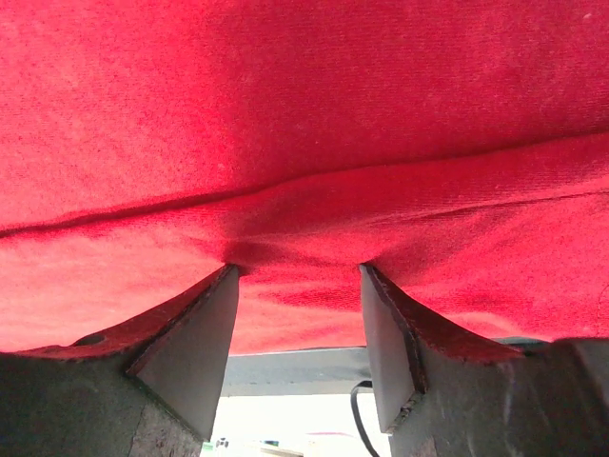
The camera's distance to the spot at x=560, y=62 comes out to 7.4 centimeters.
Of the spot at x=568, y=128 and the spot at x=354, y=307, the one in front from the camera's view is the spot at x=568, y=128.
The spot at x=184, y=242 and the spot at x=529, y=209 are 10.8 centimeters apart.
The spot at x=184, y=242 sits 12.3 centimeters from the camera.
